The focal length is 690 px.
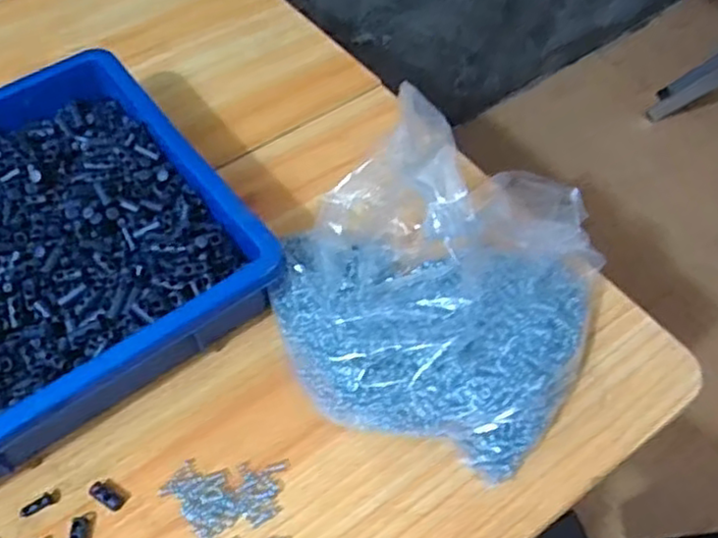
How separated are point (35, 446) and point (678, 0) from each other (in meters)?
1.47

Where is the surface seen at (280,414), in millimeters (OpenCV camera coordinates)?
(-45, 83, 396)

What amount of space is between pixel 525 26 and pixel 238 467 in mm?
1072

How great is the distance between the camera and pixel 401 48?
3.371ft

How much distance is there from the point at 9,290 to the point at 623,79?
129.4cm

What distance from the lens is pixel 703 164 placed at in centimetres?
120.8

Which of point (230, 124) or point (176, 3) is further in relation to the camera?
point (176, 3)

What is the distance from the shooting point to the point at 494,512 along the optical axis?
36.3 cm

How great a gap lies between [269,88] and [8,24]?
265 millimetres

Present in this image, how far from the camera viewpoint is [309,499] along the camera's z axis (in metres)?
0.37

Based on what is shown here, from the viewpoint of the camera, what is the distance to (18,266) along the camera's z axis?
1.305 feet

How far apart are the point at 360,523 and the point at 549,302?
0.516ft

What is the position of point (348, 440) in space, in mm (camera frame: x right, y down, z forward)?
(-6, 96, 386)

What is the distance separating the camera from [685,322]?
1027 millimetres

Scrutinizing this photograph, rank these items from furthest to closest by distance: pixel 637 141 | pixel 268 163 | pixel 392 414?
pixel 637 141 > pixel 268 163 > pixel 392 414

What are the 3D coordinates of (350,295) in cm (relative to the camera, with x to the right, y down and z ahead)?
(-0.5, 1.6, 40.0)

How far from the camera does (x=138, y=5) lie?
2.111 feet

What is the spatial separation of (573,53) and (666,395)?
115.5 centimetres

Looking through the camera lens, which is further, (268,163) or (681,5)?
(681,5)

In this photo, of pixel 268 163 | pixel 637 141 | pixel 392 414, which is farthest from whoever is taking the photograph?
pixel 637 141

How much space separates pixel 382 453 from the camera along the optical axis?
1.250ft

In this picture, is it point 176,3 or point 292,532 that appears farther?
point 176,3

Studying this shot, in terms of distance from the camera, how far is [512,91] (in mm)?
1334
